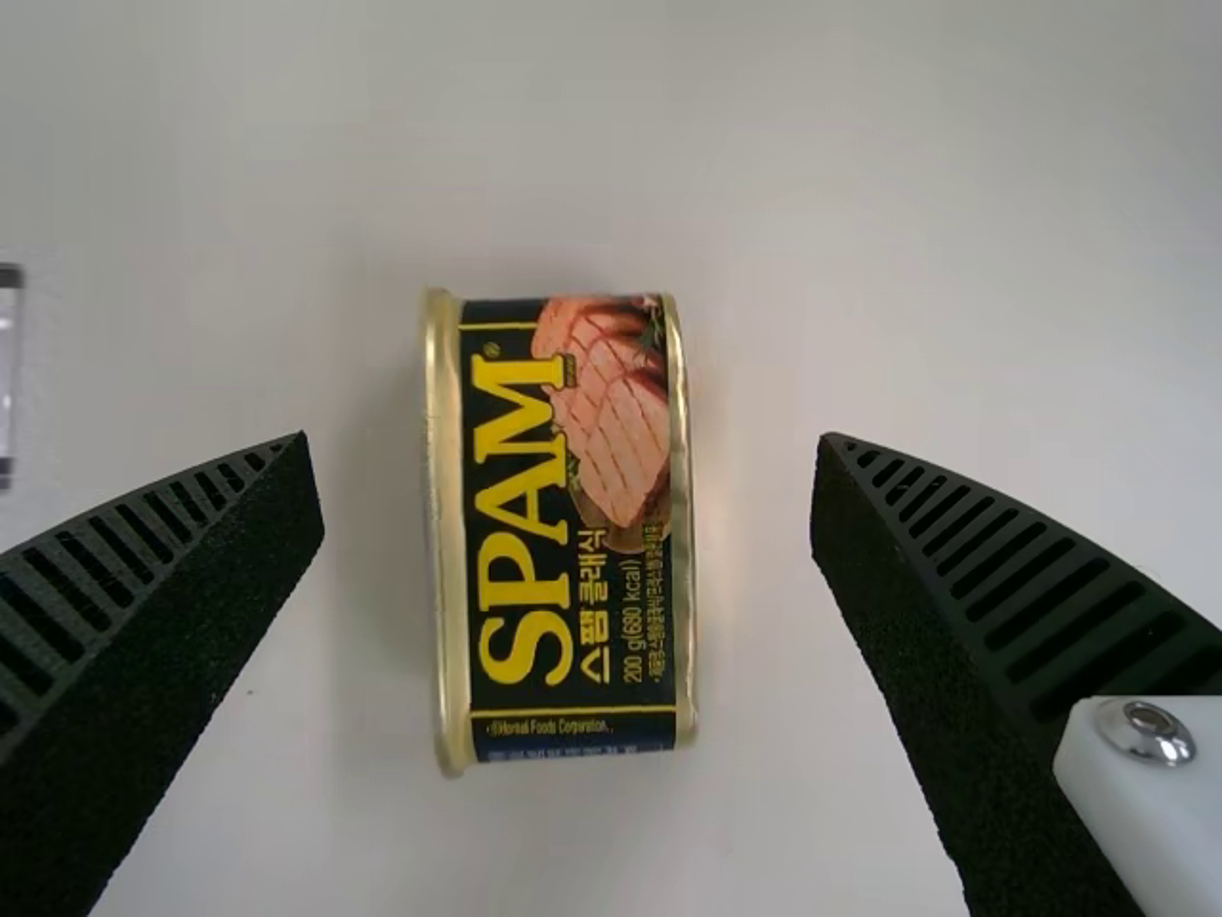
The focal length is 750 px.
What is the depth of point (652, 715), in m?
0.142
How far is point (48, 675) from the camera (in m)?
0.074
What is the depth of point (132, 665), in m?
0.083
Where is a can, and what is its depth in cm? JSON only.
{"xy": [558, 453], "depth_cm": 14.1}
